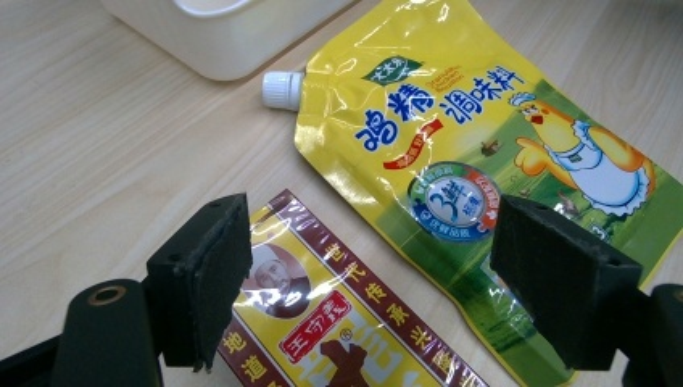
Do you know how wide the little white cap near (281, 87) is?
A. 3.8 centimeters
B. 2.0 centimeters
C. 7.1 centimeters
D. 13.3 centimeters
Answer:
B. 2.0 centimeters
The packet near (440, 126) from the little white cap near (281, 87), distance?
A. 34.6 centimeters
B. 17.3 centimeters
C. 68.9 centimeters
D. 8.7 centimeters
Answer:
D. 8.7 centimeters
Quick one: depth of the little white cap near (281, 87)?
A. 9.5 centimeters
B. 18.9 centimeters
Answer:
B. 18.9 centimeters
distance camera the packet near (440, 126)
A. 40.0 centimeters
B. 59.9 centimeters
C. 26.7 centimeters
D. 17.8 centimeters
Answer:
D. 17.8 centimeters
